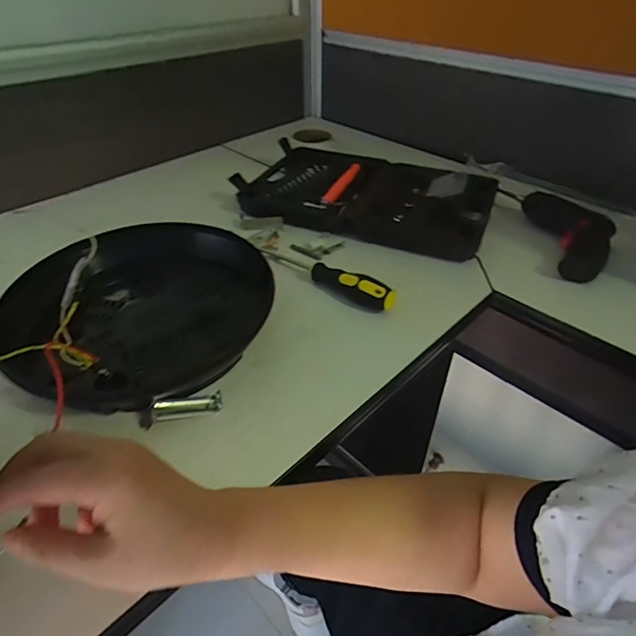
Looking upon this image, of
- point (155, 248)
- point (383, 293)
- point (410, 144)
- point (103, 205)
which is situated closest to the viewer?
point (383, 293)

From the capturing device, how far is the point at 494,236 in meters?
0.57

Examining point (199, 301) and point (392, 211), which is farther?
point (392, 211)

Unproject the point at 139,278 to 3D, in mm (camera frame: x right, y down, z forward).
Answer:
(-195, -43, 479)

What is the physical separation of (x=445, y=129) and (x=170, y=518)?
693mm

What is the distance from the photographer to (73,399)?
364 millimetres

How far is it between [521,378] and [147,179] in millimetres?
628

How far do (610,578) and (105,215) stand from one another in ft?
2.32

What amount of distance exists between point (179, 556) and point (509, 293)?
414 millimetres

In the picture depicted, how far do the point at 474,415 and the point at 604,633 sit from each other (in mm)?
464

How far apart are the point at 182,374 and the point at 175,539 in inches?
7.41

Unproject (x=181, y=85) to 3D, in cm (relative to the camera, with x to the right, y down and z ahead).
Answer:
(-29.1, -49.8, 93.8)

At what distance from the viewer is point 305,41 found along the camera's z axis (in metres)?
0.86

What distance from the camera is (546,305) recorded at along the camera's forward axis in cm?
46.6

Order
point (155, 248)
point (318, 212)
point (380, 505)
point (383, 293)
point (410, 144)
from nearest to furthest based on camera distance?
point (380, 505)
point (383, 293)
point (155, 248)
point (318, 212)
point (410, 144)

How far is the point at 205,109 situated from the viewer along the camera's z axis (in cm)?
98.1

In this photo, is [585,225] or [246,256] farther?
[585,225]

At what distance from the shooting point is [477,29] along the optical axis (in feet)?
1.87

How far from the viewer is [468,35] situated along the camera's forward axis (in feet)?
2.02

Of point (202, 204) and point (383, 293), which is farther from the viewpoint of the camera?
point (202, 204)

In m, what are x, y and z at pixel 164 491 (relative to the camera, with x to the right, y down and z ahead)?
(-0.081, 0.091, 0.231)

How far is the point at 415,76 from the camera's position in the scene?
27.96 inches

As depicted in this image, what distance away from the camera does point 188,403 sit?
362 millimetres
